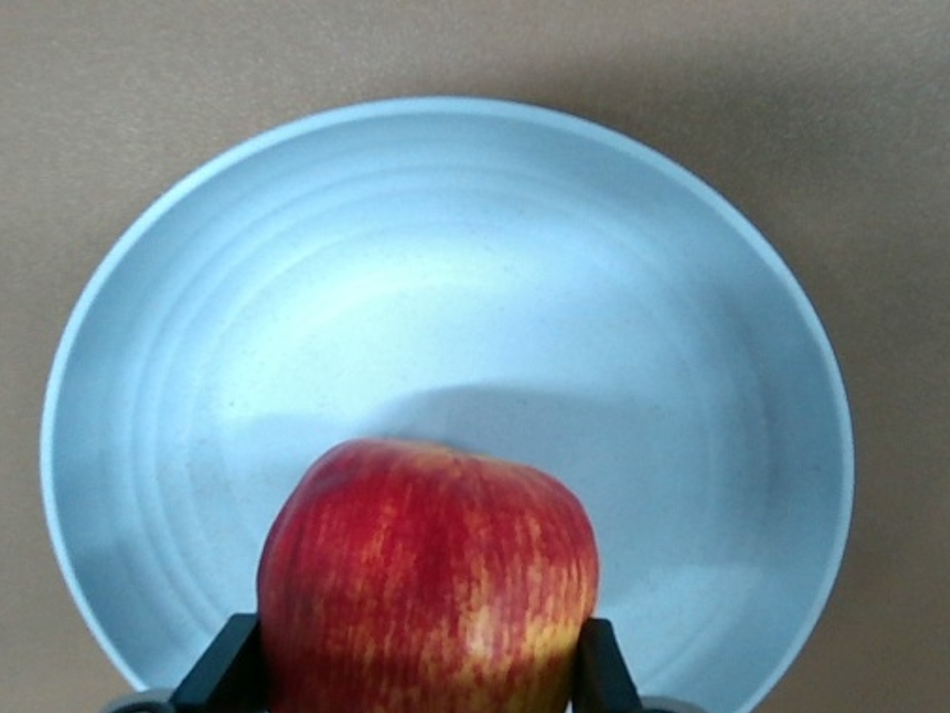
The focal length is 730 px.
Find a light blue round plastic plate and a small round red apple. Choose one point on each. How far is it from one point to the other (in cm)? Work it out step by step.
Light blue round plastic plate: pixel (198, 318), depth ≈ 18.1 cm
Small round red apple: pixel (426, 604), depth ≈ 13.3 cm
Gap across the image ≈ 8.3 cm
Depth gap = 18.1 - 13.3 = 4.8 cm
Straight-line distance = sqrt(gap across the image^2 + depth gap^2) = sqrt(8.3^2 + 4.8^2) = 9.6 cm
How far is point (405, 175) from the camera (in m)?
0.166
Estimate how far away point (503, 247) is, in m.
0.175
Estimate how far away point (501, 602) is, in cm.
13.6
